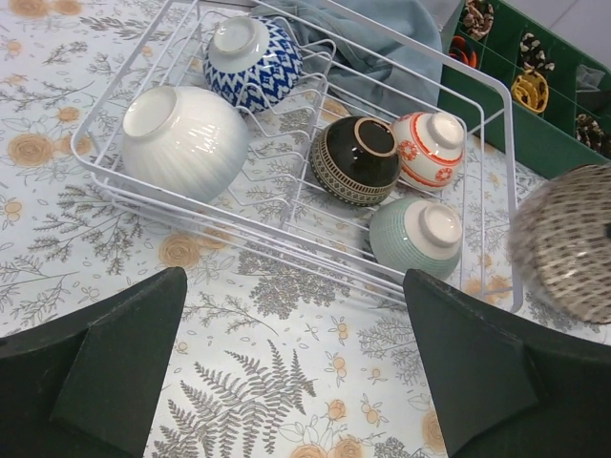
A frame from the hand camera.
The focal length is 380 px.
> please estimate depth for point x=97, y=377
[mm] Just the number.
86
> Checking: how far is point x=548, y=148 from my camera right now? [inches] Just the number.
21.7
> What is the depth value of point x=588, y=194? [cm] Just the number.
26.3
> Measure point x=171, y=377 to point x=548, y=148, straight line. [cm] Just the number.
59.0
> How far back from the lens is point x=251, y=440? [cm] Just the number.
33.2
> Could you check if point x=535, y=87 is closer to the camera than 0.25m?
no
